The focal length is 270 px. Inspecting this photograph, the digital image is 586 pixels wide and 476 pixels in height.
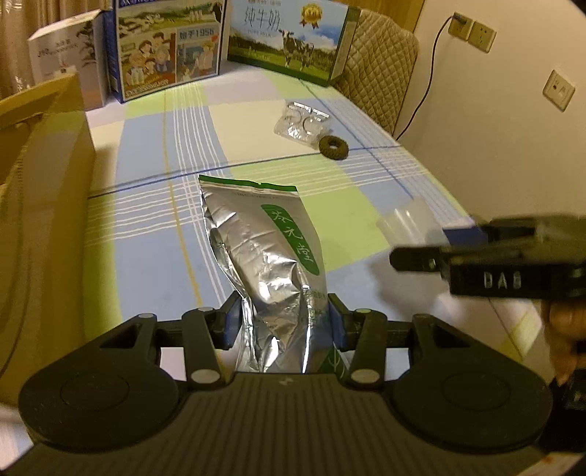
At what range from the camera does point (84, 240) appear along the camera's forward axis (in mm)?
229

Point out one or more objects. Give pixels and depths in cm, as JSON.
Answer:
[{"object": "silver foil pouch", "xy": [264, 253], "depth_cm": 14.1}]

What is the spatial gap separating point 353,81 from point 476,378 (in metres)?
0.865

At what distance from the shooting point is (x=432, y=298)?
0.255 m

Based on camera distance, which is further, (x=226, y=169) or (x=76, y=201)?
(x=226, y=169)

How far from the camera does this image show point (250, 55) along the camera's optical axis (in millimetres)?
562

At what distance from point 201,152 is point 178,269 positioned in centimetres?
17.8

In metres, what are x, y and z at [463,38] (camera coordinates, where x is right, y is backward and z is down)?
(0.578, -0.571, -0.626)

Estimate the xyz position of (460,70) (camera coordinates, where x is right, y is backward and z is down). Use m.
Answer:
(0.576, -0.642, -0.533)

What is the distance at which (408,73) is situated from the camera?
0.803m

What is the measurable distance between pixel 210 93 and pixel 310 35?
0.824ft

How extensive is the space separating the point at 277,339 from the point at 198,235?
16.8 centimetres

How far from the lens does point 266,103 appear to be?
1.501ft

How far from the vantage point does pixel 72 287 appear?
176 millimetres

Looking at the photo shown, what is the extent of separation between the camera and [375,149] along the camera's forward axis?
0.419 meters

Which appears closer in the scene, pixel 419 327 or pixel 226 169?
pixel 419 327

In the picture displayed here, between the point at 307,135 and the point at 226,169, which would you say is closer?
the point at 226,169

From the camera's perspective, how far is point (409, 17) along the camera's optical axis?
665 millimetres
